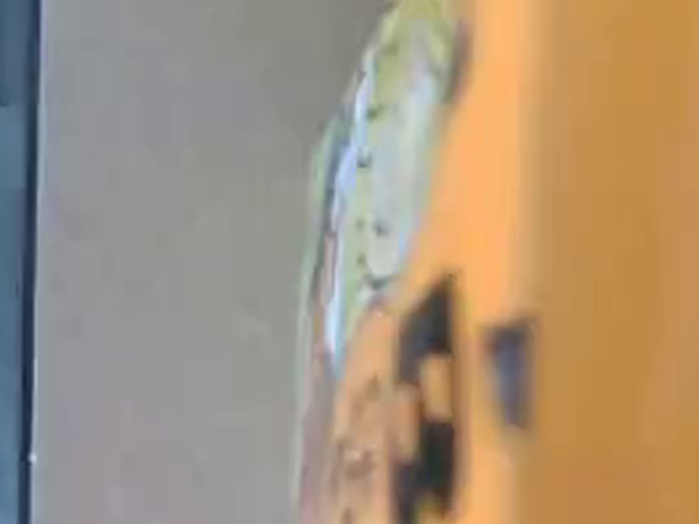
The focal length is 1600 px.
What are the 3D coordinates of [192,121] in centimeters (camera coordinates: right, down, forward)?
(-2.6, -2.3, 26.2)

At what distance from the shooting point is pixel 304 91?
0.267 meters

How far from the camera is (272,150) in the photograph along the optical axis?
0.866 ft

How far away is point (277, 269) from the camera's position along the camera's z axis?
261 millimetres

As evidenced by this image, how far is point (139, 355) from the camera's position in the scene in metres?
0.254

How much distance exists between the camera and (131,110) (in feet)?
0.855

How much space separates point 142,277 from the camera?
0.841ft

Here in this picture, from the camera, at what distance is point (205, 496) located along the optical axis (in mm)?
253

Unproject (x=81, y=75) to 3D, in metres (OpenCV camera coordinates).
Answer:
(-0.044, -0.030, 0.260)

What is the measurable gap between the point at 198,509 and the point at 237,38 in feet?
0.254

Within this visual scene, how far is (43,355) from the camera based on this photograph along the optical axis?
0.252 m

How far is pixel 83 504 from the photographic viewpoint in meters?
0.249

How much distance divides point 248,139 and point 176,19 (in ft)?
0.075

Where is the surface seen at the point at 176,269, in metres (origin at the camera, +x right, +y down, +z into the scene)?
(-0.028, 0.001, 0.258)
